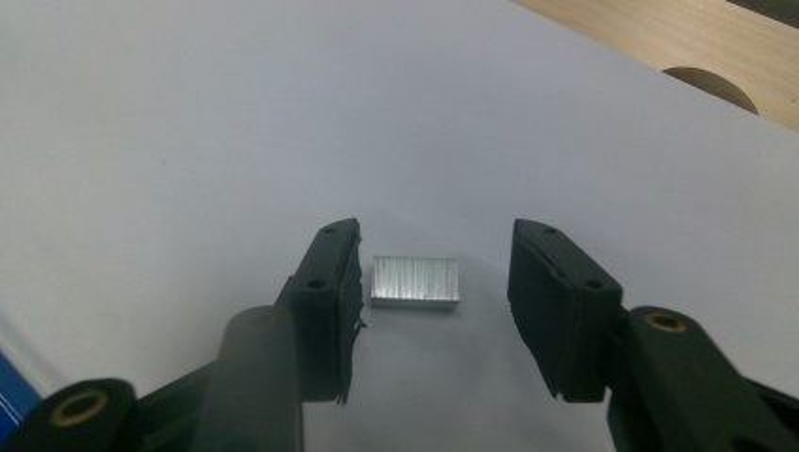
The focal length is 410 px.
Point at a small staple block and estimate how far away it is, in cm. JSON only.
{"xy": [415, 281], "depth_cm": 11.2}
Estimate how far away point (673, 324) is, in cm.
6.4
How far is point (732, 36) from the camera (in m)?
0.204
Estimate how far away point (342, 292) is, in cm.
7.3
